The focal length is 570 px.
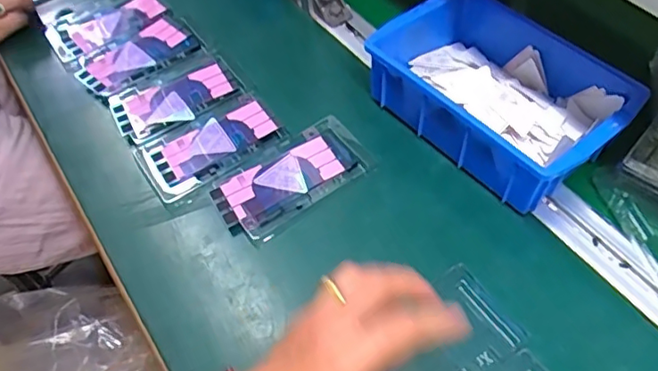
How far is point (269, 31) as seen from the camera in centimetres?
64.7

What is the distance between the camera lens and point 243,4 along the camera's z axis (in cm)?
66.0

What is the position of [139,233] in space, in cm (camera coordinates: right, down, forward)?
(-15.7, 4.0, 47.4)

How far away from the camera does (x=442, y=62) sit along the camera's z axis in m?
0.54

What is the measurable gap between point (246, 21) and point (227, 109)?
157 millimetres

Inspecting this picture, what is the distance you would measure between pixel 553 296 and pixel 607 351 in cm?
5.2

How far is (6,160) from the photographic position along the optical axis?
0.71m

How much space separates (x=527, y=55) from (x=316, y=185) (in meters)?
0.23

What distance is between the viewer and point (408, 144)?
0.50 m

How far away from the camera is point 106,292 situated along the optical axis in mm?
913

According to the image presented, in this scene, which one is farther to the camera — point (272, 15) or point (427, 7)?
point (272, 15)

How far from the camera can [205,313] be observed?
426mm

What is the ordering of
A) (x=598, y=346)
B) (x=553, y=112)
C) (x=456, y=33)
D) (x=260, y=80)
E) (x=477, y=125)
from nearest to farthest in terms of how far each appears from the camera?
(x=598, y=346) < (x=477, y=125) < (x=553, y=112) < (x=456, y=33) < (x=260, y=80)

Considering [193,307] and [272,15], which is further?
[272,15]

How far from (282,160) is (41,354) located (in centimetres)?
55.2

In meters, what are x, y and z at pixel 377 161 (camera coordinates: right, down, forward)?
(0.042, -0.021, 0.496)

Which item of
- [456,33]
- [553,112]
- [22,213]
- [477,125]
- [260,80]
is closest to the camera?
[477,125]

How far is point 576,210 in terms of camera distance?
0.47m

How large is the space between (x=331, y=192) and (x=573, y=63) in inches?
9.20

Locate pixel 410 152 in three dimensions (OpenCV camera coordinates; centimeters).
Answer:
(7.1, -2.9, 49.8)

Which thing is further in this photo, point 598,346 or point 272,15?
point 272,15

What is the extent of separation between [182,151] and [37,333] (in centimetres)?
47.9

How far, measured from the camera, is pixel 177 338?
41.7 cm
